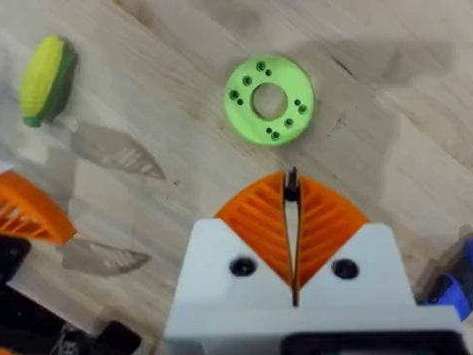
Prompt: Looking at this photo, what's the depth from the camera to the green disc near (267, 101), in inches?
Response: 14.6

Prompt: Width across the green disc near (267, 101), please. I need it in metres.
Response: 0.087

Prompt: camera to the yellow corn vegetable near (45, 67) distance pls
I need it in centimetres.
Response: 34.4

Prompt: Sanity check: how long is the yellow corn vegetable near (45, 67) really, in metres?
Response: 0.098

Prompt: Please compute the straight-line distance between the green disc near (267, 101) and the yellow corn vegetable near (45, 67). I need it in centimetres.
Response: 21.4

